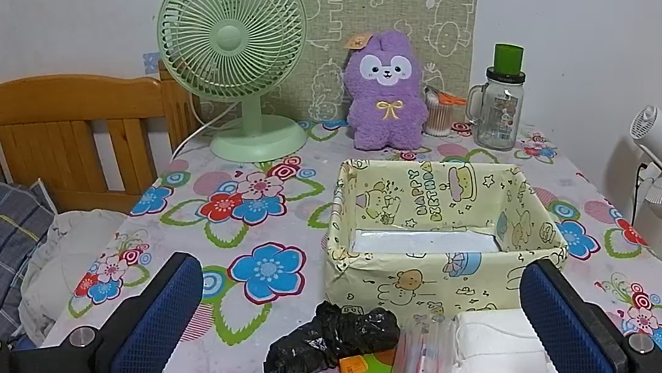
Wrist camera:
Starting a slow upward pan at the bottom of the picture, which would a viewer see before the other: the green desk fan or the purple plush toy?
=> the purple plush toy
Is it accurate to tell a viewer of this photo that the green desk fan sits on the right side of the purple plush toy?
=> no
